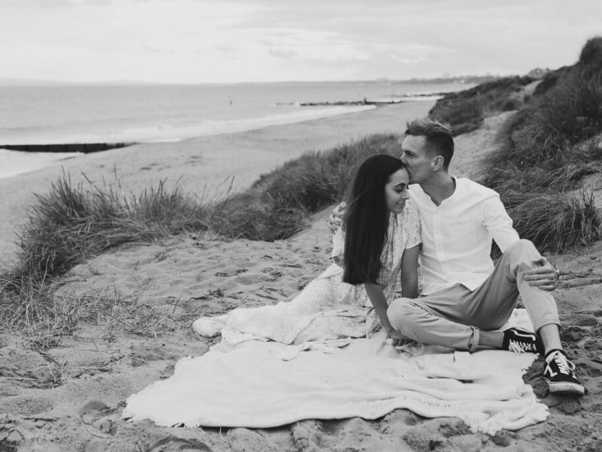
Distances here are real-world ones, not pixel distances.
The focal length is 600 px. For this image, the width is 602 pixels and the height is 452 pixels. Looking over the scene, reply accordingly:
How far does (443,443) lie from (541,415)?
522mm

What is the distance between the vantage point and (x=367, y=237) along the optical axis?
12.0ft

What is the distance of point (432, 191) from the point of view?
12.4 ft

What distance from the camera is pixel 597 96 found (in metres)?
7.58

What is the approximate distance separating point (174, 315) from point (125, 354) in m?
0.86

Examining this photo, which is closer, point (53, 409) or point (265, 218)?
point (53, 409)

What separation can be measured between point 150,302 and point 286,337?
4.89 feet

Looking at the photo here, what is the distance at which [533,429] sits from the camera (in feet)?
9.08

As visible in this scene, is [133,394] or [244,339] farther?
[244,339]

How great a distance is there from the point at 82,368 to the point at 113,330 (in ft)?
2.15

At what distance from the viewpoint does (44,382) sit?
343 centimetres

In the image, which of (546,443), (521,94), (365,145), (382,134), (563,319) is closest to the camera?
(546,443)

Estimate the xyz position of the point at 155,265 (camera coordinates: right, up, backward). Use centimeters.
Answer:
(-145, -40, -598)

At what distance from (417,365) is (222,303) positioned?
2.04 metres

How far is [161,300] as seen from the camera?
4943 mm

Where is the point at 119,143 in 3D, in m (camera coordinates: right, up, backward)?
(-6.64, 3.01, -21.93)

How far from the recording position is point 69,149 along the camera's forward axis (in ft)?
69.6

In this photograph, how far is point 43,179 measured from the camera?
544 inches

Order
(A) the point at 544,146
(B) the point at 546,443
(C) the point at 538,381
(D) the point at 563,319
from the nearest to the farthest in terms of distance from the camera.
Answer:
(B) the point at 546,443, (C) the point at 538,381, (D) the point at 563,319, (A) the point at 544,146

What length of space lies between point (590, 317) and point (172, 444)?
2716mm

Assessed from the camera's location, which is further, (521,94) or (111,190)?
(521,94)

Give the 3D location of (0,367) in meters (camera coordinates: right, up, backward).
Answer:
(-1.77, -0.84, -3.54)

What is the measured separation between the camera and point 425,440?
275cm
